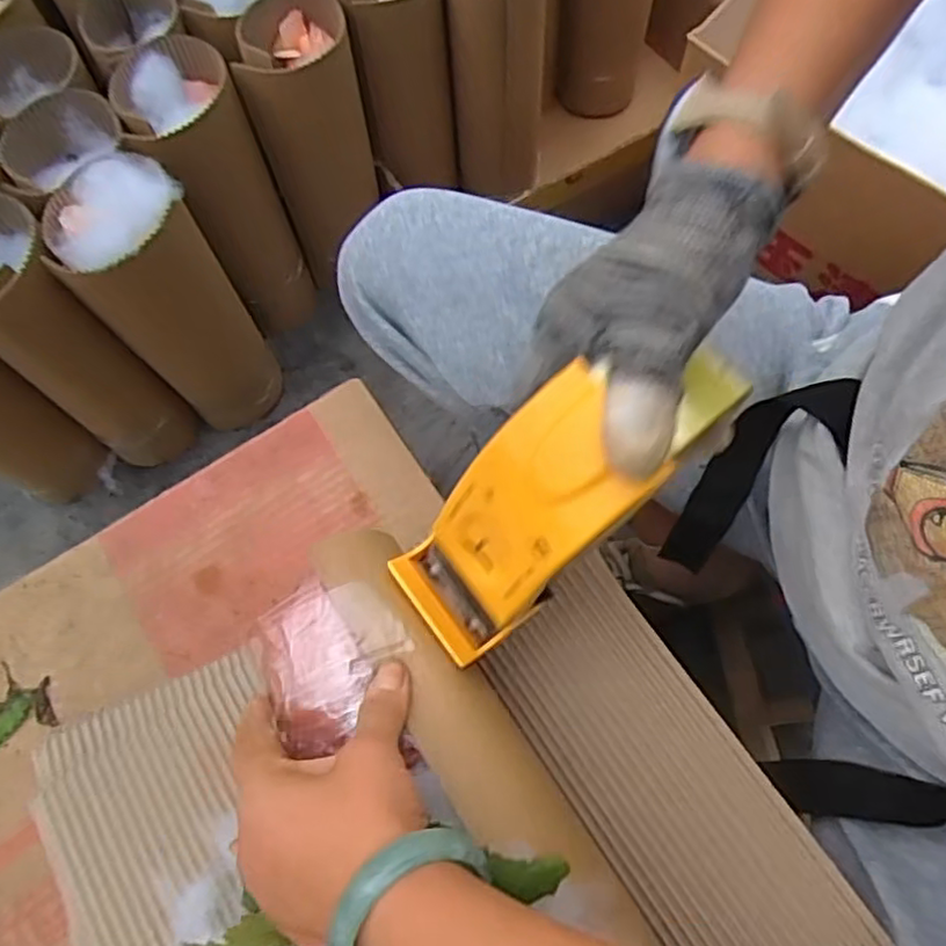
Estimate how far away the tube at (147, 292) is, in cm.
63.4
